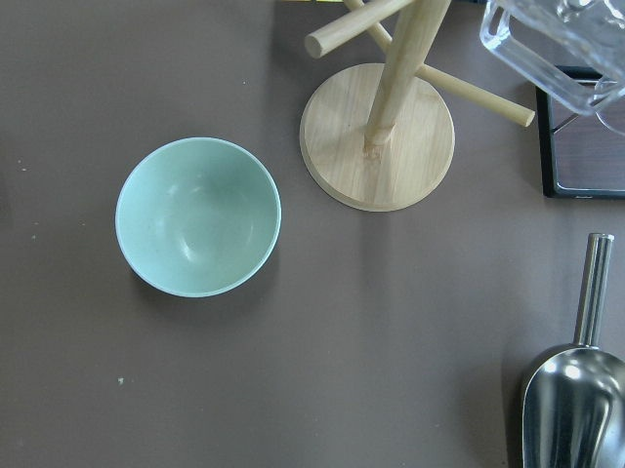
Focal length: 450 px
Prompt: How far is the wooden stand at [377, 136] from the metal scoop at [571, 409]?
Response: Close to 29 cm.

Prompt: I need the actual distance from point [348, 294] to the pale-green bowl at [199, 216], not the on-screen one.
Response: I get 15 cm.

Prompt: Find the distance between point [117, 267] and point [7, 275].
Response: That's roughly 10 cm.

